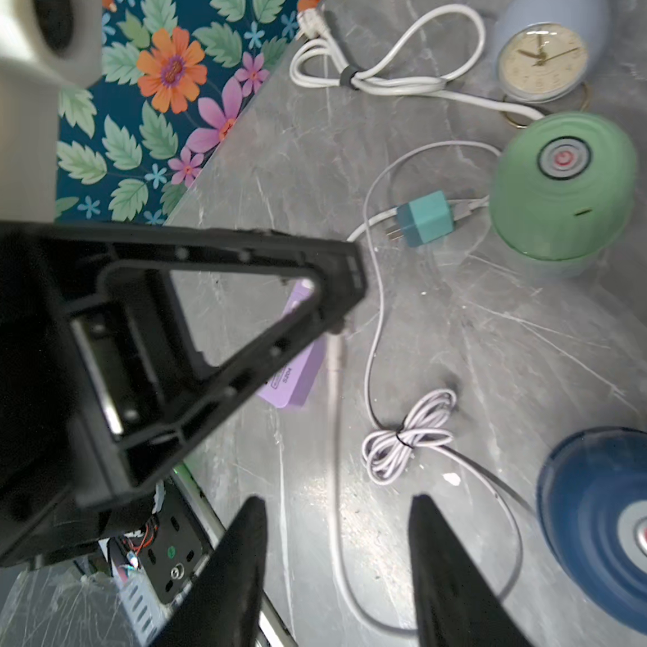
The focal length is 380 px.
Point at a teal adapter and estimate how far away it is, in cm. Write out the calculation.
Position in the image: (424, 217)
Opposite edges: (414, 199), (430, 242)
Size in the image = √((430 − 414)² + (242 − 199)²) = 46 px
Physical size ≈ 4.2 cm
Depth = focal length × physical size / size in the image = 380 × 4.2 / 46 = 34.7 cm
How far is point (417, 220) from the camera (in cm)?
34.3
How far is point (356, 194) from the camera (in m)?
0.430
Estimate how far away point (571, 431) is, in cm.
28.7
